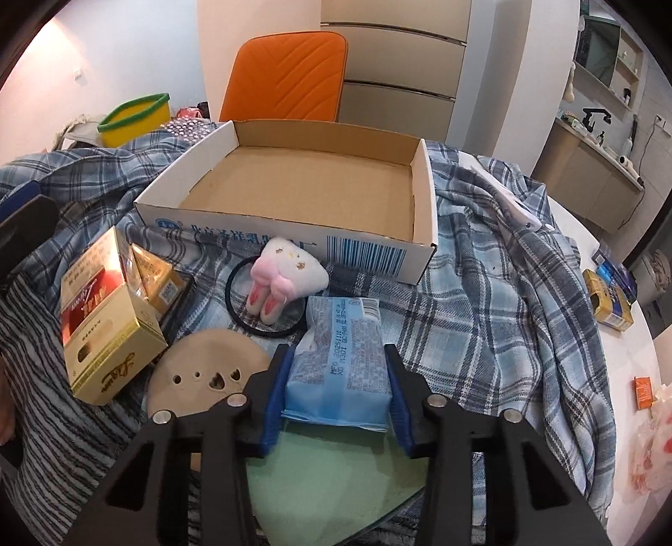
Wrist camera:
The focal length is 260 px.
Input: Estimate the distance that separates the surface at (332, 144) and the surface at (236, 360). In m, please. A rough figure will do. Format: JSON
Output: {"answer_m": 0.26}
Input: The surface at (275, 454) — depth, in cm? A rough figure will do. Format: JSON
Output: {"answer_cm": 8}
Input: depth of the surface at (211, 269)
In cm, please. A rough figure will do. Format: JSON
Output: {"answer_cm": 18}
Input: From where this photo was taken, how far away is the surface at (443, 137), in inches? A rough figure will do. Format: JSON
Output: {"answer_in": 34}
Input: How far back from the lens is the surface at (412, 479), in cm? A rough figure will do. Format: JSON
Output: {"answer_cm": 7}
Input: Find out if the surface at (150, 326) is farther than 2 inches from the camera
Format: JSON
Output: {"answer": true}
